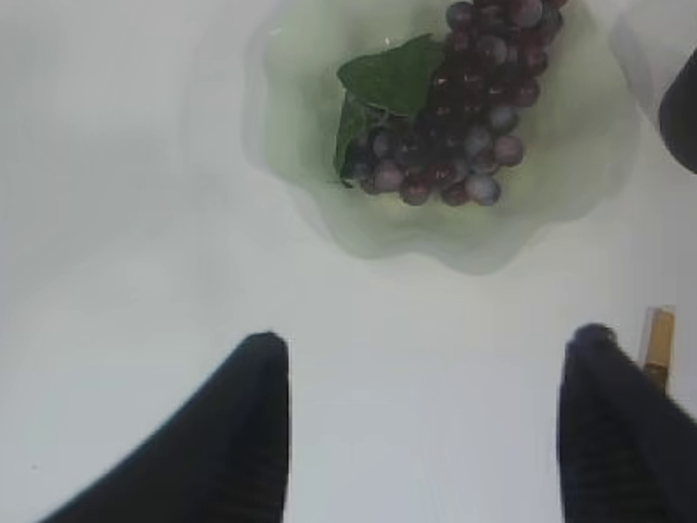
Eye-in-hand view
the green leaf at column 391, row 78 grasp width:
5.1 centimetres
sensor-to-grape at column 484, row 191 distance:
51.8 centimetres
